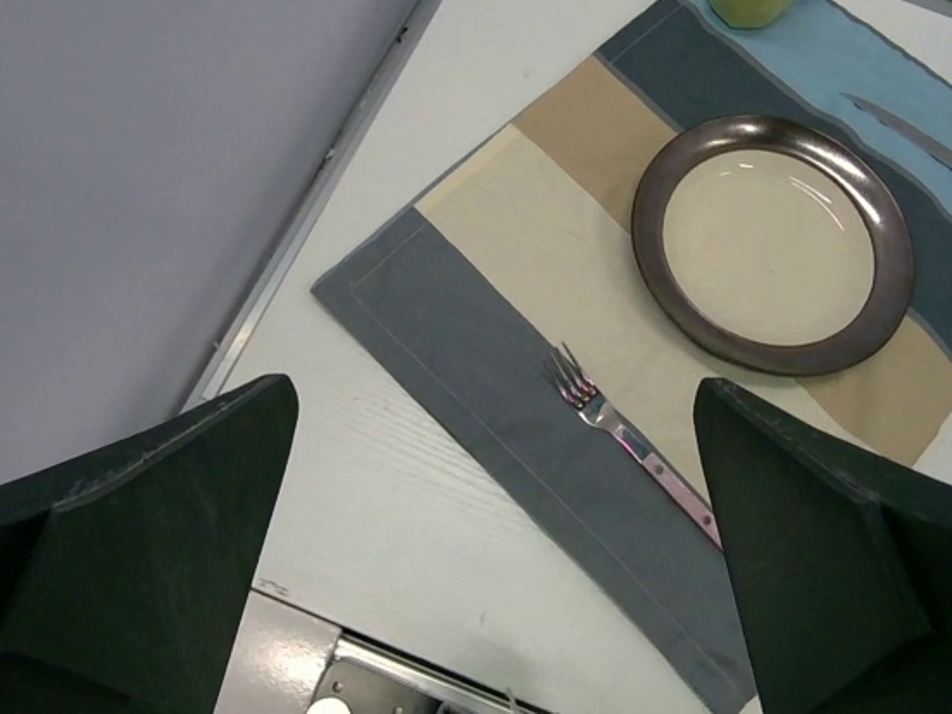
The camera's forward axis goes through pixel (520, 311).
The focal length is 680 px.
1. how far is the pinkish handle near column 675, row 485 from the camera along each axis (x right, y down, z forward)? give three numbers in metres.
(0.107, 0.119, 0.463)
